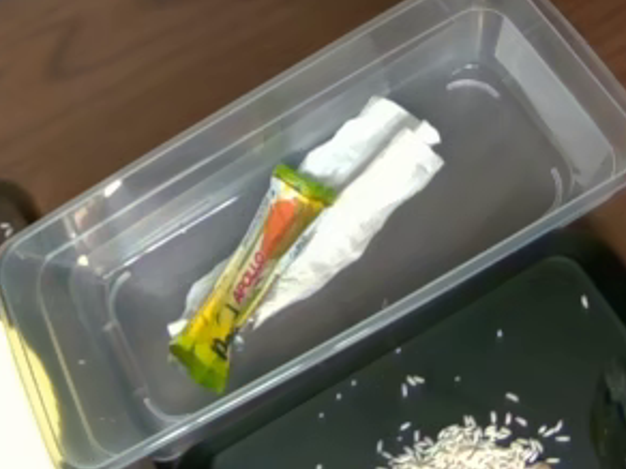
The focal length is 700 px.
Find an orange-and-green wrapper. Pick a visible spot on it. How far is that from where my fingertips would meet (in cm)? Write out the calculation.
Where the fingertips would meet: pixel (238, 408), depth: about 9.5 cm
Orange-and-green wrapper: pixel (296, 200), depth: about 42.3 cm
Ahead = object depth - fingertip depth = 42.3 - 9.5 = 32.8 cm
Right of the fingertips: about 3.5 cm
Down from the fingertips: about -0.6 cm
Straight-line distance = sqrt(ahead^2 + right^2 + down^2) = sqrt(32.8^2 + 3.5^2 + (-0.6)^2) = 33.0 cm
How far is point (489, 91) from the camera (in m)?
0.429
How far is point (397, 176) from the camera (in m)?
0.411
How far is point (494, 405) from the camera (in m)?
0.382
